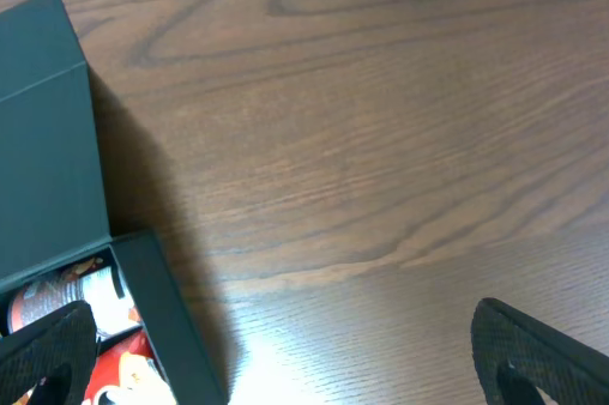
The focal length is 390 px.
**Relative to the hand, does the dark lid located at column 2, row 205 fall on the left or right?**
left

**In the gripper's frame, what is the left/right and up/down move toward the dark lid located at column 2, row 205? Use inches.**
9.0 to the left, then 2.9 down

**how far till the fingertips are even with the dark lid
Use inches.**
8.3

